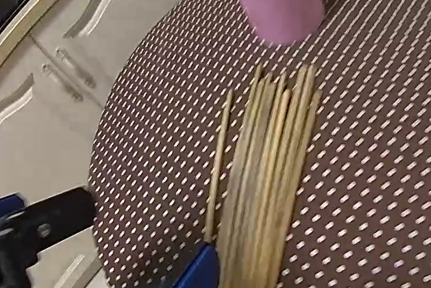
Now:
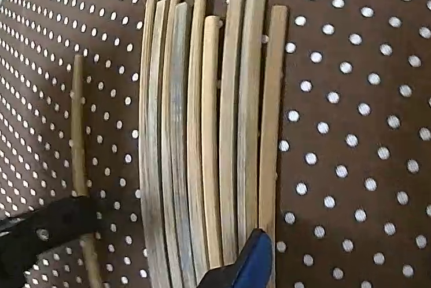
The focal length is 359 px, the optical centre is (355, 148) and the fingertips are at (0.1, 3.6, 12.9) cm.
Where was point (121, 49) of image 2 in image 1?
[233, 99]
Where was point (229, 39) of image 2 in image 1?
[293, 100]
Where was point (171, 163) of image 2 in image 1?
[250, 166]
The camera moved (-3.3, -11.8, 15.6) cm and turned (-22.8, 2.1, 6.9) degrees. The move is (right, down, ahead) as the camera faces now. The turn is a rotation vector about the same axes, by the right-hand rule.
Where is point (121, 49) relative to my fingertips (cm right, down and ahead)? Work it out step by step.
Same point in image 1: (233, 99)
Lens distortion: too large to triangulate
Depth by eye ≈ 13.1 cm
Right of the camera ≈ -10.5 cm
Down from the camera ≈ -4.4 cm
Offset = (right, down, depth) - fingertips = (-10.5, -4.4, 13.1) - (0.1, 3.6, 12.9) = (-10.6, -8.0, 0.2) cm
Between the fingers? no
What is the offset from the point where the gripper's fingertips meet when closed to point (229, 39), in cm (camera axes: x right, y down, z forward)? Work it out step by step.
Same point in image 1: (293, 100)
Lens distortion: significant, but it mostly cancels in the depth
Corrected for the turn = (293, 100) rotated by (22.8, -2.1, -6.9) degrees = (253, -53)
Disparity in y = -53 - 39 = -92 px
Pixels from centre = -53 - 148 = -201 px
Depth = (focal length * move down - pixels from centre * move ahead) / disparity = (359 * (-11.8) - (-201) * 15.6) / (-92) = (-4236.2 - (-3135.6)) / (-92) = -1100.6 / (-92) = 12.0 cm
Right of the camera ≈ -4.6 cm
Down from the camera ≈ -4.0 cm
Offset = (right, down, depth) - fingertips = (-4.6, -4.0, 12.0) - (0.1, 3.6, 12.9) = (-4.7, -7.6, -0.9) cm
Between the fingers? no
